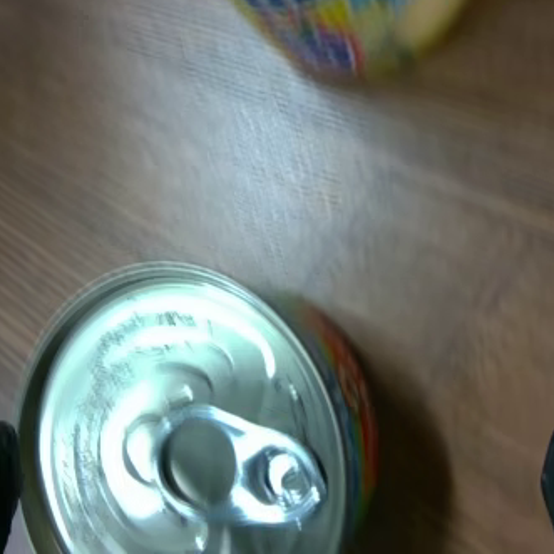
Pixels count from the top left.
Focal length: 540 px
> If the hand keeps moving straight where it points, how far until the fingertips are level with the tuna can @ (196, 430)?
0.4 in
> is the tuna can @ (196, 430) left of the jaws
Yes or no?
yes
